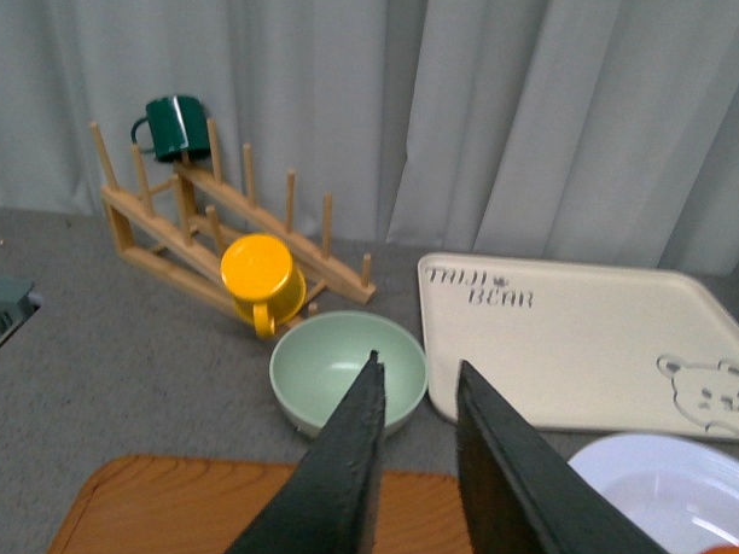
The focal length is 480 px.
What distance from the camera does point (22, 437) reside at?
0.395 metres

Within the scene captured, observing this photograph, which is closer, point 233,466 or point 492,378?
point 233,466

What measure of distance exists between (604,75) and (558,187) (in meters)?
0.137

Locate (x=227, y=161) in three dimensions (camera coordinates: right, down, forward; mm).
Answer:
(-187, -153, 637)

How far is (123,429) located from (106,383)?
63 mm

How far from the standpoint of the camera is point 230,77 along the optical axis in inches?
22.95

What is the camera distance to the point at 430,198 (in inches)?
25.58

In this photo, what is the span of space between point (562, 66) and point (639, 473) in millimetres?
420

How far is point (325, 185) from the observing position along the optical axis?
64.3 centimetres

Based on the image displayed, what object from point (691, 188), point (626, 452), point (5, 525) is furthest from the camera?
point (691, 188)

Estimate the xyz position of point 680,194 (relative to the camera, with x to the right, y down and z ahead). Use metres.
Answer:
(0.411, -0.109, 0.633)

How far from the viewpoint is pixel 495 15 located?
0.528 meters

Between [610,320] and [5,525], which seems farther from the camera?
[610,320]

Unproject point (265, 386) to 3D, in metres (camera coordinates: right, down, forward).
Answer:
(-0.100, 0.105, 0.460)

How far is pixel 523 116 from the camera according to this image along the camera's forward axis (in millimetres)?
564

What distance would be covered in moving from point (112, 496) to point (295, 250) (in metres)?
0.323

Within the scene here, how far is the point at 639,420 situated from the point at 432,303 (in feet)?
0.816

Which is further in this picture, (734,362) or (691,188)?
(691,188)

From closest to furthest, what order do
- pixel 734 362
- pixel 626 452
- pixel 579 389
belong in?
pixel 626 452 < pixel 579 389 < pixel 734 362

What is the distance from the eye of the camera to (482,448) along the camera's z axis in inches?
3.17

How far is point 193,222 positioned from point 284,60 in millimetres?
245

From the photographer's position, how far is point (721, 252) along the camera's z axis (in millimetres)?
688

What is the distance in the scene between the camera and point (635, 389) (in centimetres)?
49.6
